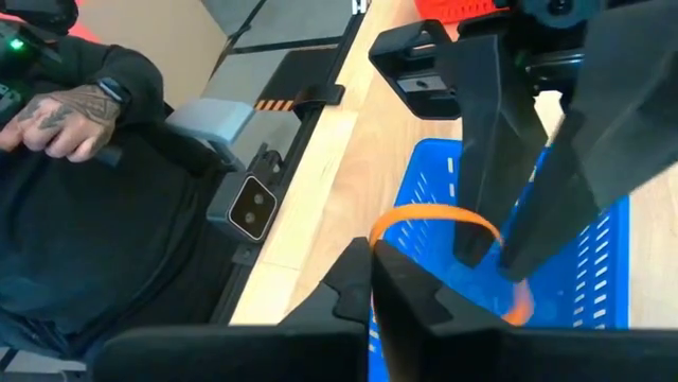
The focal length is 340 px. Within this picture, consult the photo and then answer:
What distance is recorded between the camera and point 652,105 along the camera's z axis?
88 mm

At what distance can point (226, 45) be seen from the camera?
2.295 metres

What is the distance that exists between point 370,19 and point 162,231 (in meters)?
0.516

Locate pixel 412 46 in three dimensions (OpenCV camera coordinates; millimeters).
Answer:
(33, -65, 154)

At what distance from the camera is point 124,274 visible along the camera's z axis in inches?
23.79

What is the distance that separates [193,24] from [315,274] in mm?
2303

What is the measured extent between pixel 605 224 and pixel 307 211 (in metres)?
0.208

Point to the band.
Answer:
(434,215)

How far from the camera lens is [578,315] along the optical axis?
0.180 m

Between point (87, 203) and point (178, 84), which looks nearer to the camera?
point (87, 203)

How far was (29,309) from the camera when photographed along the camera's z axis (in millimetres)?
592

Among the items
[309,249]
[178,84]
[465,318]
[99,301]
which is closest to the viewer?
[465,318]

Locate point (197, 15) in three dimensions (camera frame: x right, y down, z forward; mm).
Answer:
(-885, -1094, 2122)

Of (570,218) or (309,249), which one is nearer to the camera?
(570,218)

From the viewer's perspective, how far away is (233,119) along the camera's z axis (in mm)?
699

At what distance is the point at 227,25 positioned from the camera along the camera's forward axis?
2379mm

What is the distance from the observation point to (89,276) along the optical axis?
57.9 centimetres

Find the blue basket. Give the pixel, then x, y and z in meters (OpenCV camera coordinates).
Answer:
[593,264], at (0.133, 0.038, 0.178)

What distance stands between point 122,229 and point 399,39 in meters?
0.612
